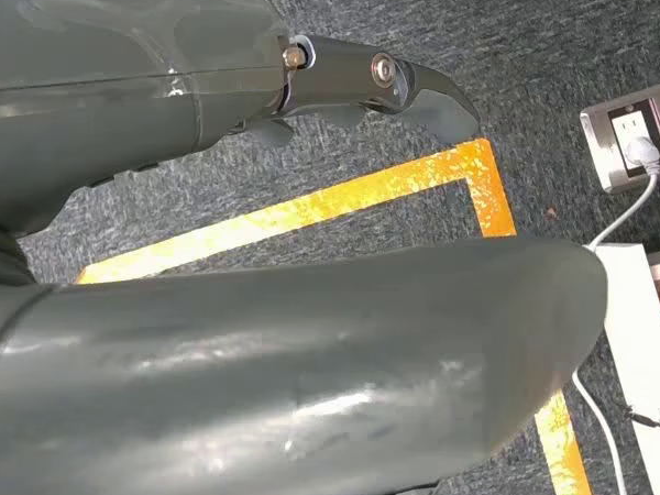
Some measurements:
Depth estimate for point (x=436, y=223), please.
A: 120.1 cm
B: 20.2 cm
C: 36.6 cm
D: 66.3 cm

D

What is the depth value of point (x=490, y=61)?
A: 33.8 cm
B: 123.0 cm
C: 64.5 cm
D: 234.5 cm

C

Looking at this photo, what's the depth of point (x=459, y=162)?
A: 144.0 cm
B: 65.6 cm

B

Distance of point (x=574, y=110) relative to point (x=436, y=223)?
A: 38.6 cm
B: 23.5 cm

B

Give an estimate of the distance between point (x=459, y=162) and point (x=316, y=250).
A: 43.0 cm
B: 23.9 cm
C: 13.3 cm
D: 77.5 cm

B

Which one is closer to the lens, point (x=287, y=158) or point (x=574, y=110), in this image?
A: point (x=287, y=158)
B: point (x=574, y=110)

B

